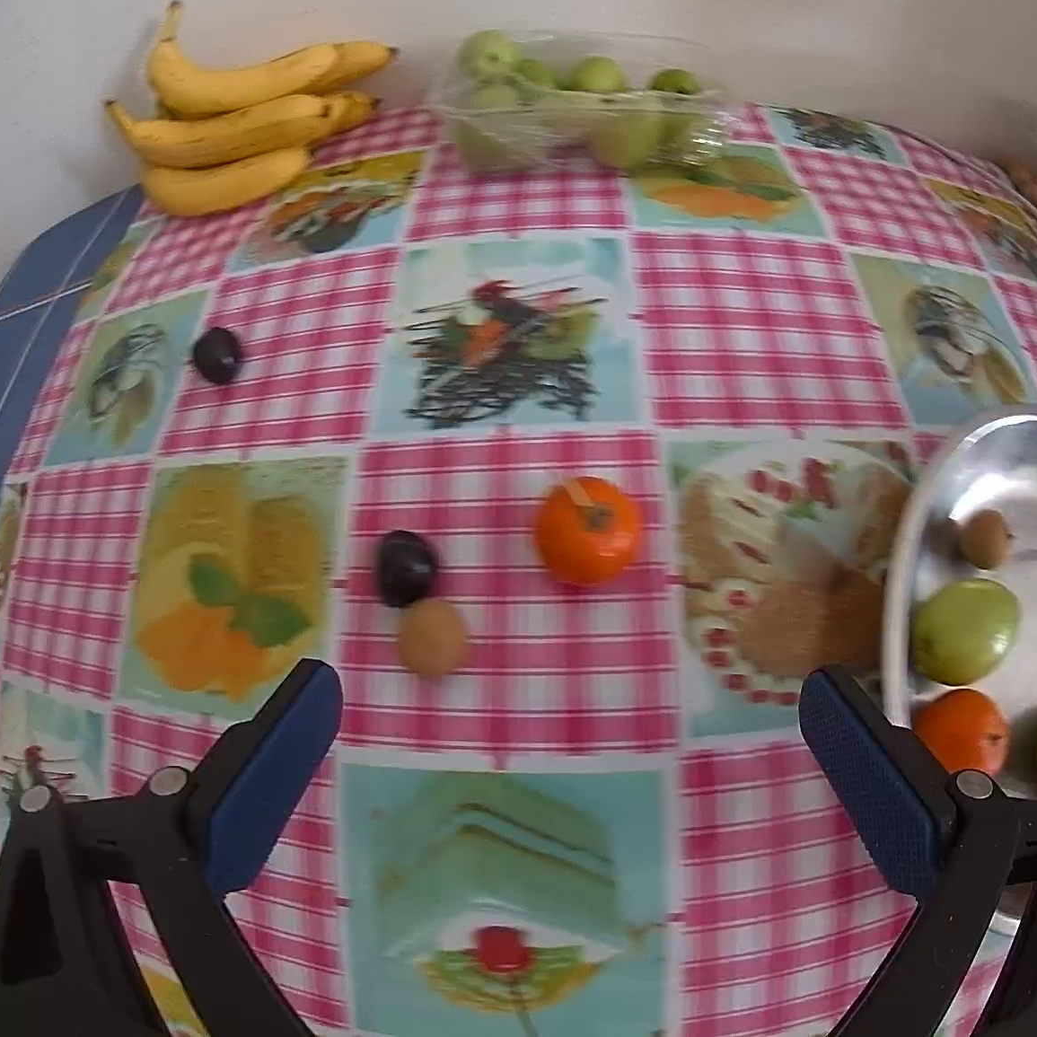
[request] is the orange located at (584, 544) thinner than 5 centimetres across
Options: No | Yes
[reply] Yes
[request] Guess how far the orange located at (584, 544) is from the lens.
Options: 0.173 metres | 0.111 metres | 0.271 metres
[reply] 0.173 metres
